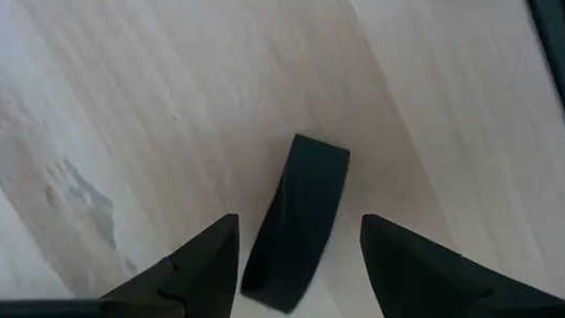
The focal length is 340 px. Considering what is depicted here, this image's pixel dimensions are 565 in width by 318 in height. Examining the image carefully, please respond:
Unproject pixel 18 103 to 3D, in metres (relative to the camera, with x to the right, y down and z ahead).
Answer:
(-0.092, -0.019, 0.115)

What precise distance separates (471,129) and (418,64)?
26 millimetres

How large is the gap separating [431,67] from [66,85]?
11.8cm

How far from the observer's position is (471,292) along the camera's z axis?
0.201 ft

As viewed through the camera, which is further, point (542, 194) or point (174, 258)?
point (542, 194)

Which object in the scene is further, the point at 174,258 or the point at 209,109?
the point at 209,109

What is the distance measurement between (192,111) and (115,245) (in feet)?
0.193

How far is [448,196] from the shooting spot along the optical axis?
112 millimetres

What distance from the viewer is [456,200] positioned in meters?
0.112

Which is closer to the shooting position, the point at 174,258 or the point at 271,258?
the point at 174,258

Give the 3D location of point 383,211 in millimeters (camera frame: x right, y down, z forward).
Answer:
(33, 17, 114)

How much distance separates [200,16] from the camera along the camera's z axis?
0.105 meters

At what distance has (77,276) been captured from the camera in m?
0.128

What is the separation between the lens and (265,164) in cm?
11.4

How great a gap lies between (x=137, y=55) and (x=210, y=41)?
25 mm

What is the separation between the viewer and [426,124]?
0.108 metres

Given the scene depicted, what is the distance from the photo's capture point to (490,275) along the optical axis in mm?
68
